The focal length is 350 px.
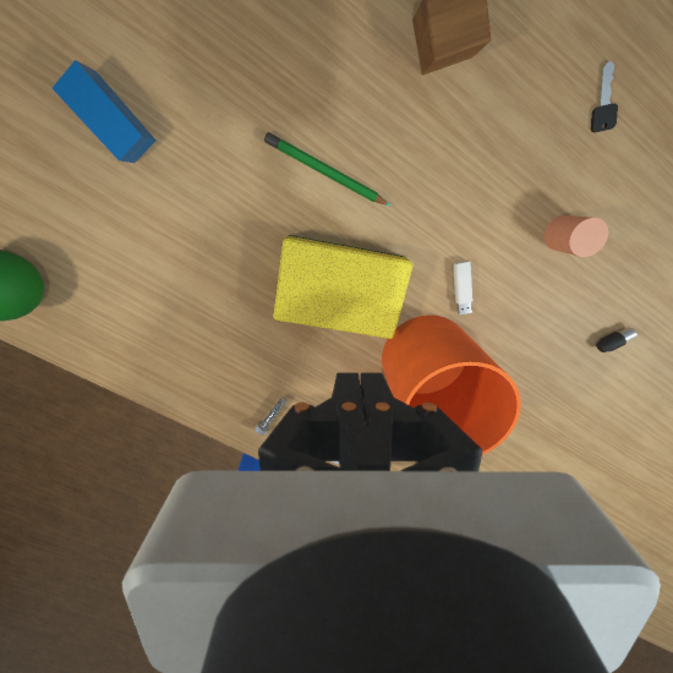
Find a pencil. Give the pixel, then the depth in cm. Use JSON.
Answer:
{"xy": [323, 168], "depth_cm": 28.7}

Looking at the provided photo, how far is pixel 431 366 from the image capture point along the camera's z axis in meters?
0.26

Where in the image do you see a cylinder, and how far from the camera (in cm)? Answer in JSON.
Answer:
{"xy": [576, 235], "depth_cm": 28.7}

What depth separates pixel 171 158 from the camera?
28.8 cm

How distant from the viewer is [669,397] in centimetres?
39.4

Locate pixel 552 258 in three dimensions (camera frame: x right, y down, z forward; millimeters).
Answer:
(204, -73, 330)

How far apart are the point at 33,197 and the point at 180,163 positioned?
0.13 metres

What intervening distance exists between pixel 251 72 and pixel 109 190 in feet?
0.50

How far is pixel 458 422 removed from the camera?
323mm

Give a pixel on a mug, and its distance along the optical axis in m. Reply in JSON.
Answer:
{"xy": [455, 388], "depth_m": 0.363}

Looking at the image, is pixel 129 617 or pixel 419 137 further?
pixel 129 617

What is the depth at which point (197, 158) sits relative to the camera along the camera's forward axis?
288 mm

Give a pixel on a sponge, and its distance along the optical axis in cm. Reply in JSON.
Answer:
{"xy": [340, 286], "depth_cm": 30.5}

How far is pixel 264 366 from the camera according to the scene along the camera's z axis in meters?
0.36

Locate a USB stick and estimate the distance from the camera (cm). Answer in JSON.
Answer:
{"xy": [463, 286], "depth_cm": 32.8}

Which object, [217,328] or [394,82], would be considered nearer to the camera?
[394,82]

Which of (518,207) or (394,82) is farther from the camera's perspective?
(518,207)

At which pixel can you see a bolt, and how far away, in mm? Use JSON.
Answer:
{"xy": [271, 416], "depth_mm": 375}

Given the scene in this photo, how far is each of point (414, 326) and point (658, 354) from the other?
0.899 feet

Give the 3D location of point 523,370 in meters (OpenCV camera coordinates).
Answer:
(0.201, 0.036, 0.375)

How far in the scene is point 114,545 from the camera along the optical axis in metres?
1.67

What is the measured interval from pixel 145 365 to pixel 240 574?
0.35 m

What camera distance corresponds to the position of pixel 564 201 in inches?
12.23
